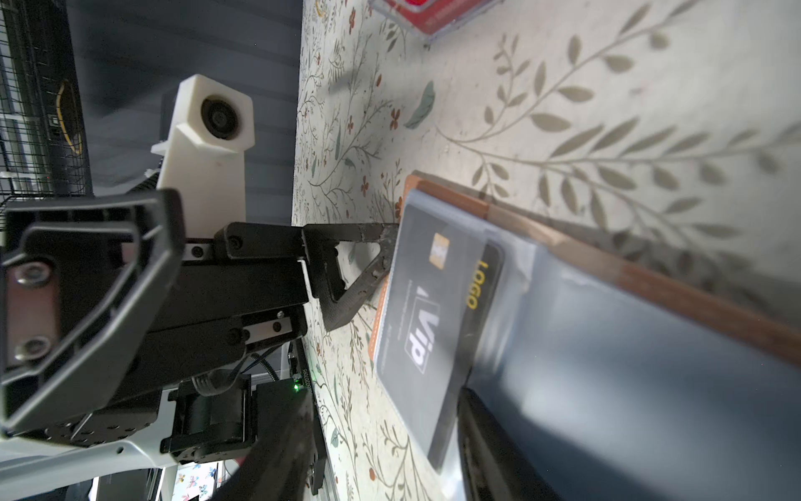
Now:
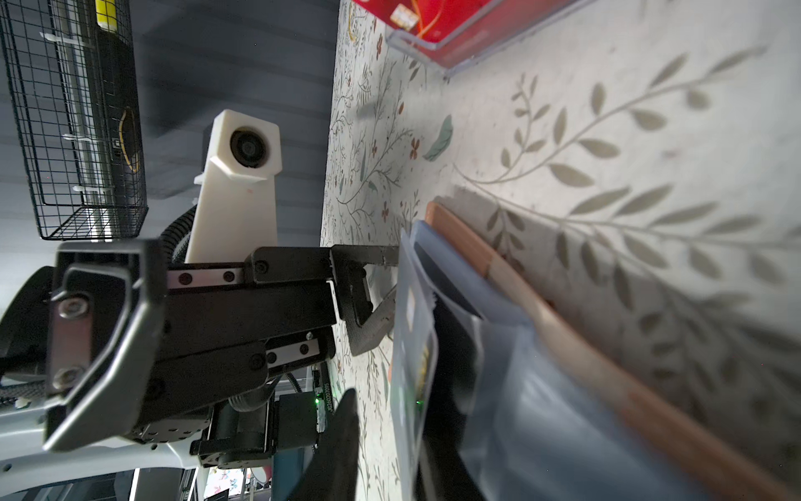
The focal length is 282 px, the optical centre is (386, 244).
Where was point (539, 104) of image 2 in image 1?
[520, 60]
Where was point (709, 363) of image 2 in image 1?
[669, 260]
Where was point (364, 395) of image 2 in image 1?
[348, 369]
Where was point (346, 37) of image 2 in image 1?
[313, 14]
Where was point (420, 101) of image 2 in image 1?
[399, 71]
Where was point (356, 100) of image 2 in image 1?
[328, 78]
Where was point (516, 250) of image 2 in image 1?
[501, 198]
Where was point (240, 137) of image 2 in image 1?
[211, 106]
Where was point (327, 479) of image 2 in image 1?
on the gripper
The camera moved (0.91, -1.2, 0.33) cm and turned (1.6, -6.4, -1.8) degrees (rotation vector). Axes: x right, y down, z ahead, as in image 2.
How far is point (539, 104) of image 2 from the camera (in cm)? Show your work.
In image 1: (520, 60)
Lens distortion: small, but non-square pixels can throw off triangulation
Depth: about 8.0 cm
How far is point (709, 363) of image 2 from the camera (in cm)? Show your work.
In image 1: (669, 260)
Lens distortion: small
Without the rotation = (669, 260) rotated by (-1.6, 6.4, 1.8) degrees = (741, 281)
Shift in y = 281 - 363 = -82 px
Pixels from centre = 281 - 244 = 37 px
Depth = (focal length * move down - pixels from centre * move ahead) / shift = (282 * (-1.2) - 37 * 0.33) / (-82) = (-338.4 - 12.21) / (-82) = -350.61 / (-82) = 4.3 cm
